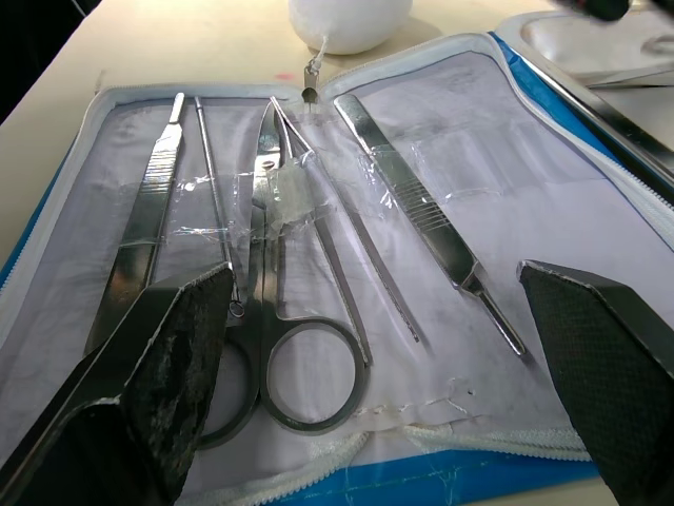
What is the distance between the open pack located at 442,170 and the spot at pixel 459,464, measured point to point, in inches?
3.3
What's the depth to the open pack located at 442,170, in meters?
0.128
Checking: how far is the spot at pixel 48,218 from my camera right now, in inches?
4.5
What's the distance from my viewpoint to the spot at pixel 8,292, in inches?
3.7
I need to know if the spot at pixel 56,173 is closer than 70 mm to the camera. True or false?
false
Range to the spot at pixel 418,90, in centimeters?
16.2
